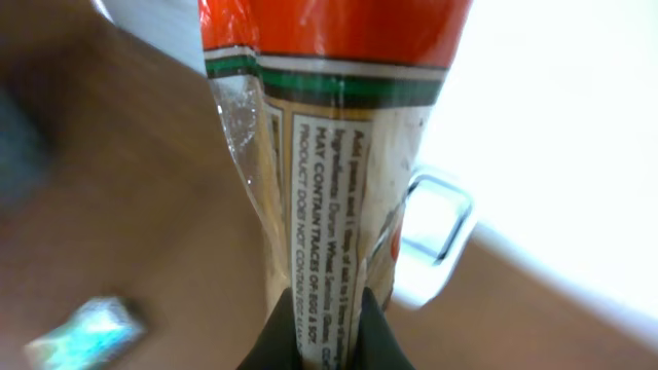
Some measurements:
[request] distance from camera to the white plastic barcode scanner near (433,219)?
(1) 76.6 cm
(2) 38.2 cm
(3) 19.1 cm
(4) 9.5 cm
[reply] (2)
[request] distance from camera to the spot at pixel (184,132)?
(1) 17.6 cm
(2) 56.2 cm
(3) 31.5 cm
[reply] (2)
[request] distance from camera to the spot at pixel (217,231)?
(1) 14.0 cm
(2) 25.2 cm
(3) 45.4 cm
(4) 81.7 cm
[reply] (3)
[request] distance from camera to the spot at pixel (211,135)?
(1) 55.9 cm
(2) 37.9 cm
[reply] (1)
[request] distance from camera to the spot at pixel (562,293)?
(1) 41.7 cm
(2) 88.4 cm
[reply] (1)
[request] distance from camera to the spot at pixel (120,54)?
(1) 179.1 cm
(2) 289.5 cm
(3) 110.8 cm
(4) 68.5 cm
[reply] (4)
